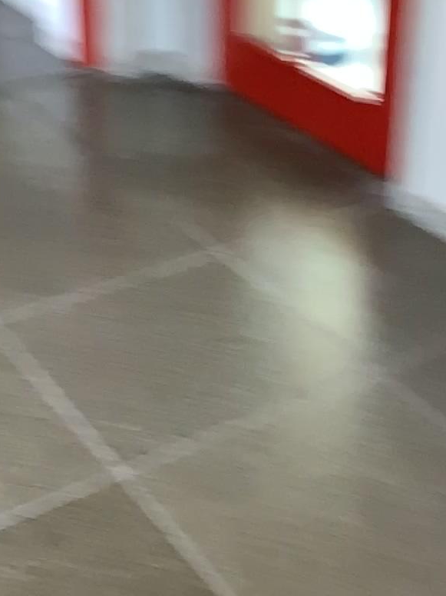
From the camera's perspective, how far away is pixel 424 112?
3.45 meters

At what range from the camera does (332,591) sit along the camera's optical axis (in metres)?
2.24

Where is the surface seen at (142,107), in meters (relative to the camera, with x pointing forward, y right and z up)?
(4.26, -0.28, 0.67)

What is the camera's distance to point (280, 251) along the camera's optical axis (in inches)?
132

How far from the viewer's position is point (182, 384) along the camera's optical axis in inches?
111

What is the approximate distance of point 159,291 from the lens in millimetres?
3160

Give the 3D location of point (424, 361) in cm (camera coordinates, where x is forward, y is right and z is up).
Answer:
(288, 47, -15)

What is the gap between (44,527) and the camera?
7.86 feet

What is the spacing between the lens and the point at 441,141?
3.42 m

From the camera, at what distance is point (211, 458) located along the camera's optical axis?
2.58m

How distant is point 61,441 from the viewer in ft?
8.62
